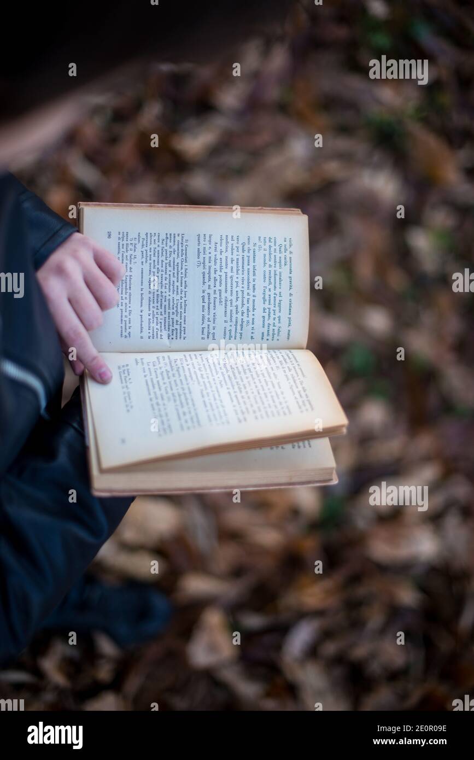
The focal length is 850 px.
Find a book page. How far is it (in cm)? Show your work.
Pixel: (209, 404)
Endpoints: (93, 411), (334, 395)
Apparent span = sqrt((334 - 93)^2 + (411 - 395)^2) = 242 px
True span ≈ 17.2 cm
Distance from the camera = focal length * true span / apparent span = 850 * 17.2 / 242 = 60.4 cm
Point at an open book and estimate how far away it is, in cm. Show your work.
Pixel: (206, 354)
Endpoints: (193, 208), (220, 488)
Apparent span = sqrt((220 - 193)^2 + (488 - 208)^2) = 281 px
True span ≈ 21.4 cm
Distance from the camera = focal length * true span / apparent span = 850 * 21.4 / 281 = 64.7 cm
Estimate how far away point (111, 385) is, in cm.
61.9
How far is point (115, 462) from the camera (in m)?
0.57
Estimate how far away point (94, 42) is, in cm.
41.4
